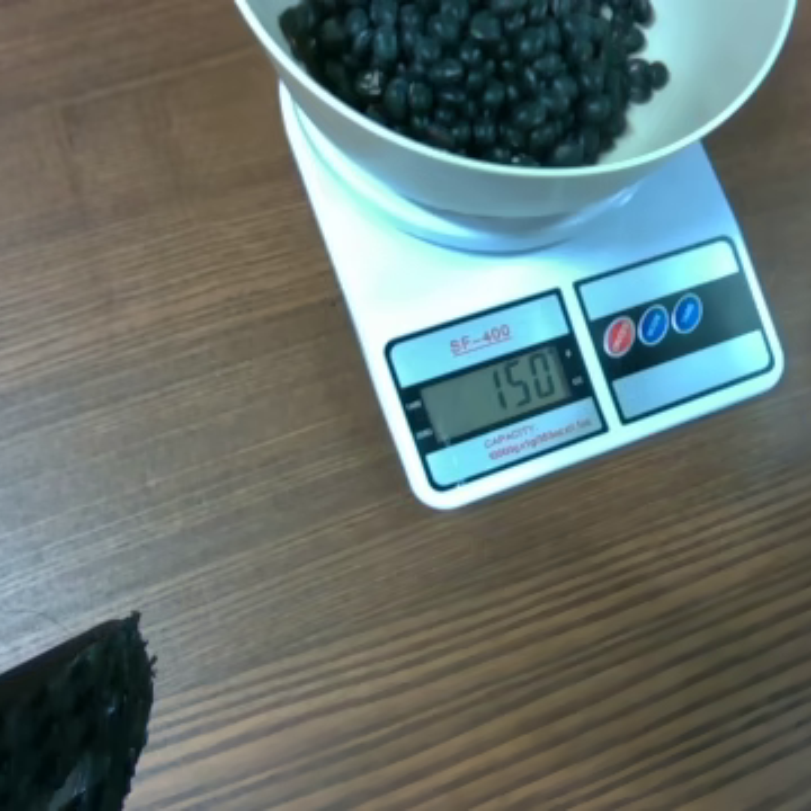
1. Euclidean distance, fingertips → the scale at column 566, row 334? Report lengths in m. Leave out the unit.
0.183
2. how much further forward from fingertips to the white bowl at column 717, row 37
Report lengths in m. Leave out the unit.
0.200
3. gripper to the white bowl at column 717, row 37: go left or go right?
right
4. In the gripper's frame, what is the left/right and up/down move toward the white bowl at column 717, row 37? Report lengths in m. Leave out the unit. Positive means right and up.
(0.070, 0.076)
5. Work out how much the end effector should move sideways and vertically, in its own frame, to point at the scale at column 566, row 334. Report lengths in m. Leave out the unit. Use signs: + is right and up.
(0.022, -0.021)
